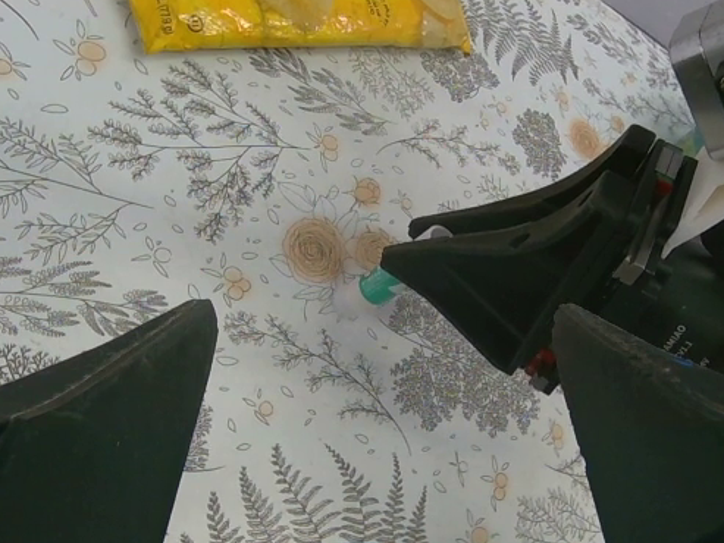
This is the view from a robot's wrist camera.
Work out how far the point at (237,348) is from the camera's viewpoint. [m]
Around 0.303 m.
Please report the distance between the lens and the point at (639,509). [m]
Around 0.098 m.
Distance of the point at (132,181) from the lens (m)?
Around 0.296 m.
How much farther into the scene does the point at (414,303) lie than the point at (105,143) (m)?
Around 0.070 m.
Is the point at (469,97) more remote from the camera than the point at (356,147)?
Yes.
